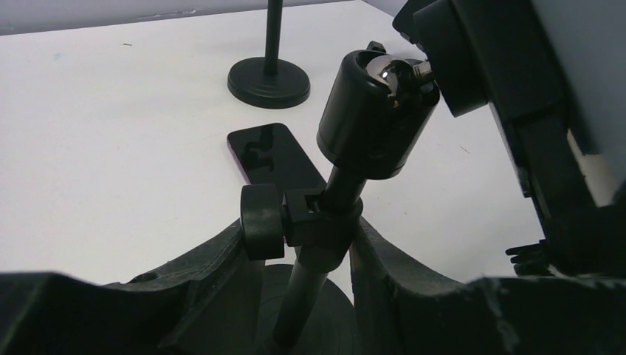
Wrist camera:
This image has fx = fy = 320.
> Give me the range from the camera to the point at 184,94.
39.8 cm
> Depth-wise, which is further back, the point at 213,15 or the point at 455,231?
the point at 213,15
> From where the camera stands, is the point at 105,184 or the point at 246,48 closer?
the point at 105,184
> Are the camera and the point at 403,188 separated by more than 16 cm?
yes
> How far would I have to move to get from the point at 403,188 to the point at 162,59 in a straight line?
37.1 cm
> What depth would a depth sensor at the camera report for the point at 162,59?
44.5 cm
